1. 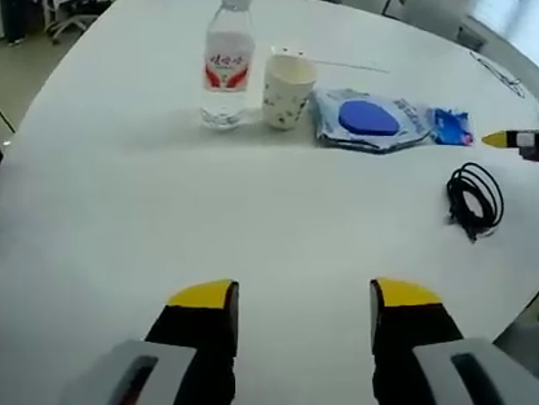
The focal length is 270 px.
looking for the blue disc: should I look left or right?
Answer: right
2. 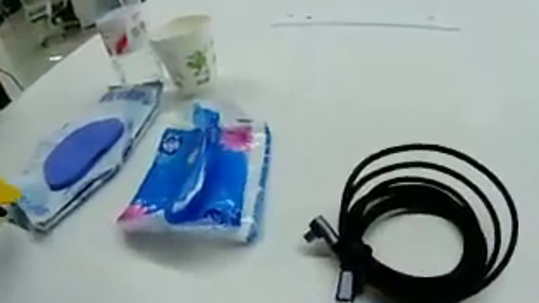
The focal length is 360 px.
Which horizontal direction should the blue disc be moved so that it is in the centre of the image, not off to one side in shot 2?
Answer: right
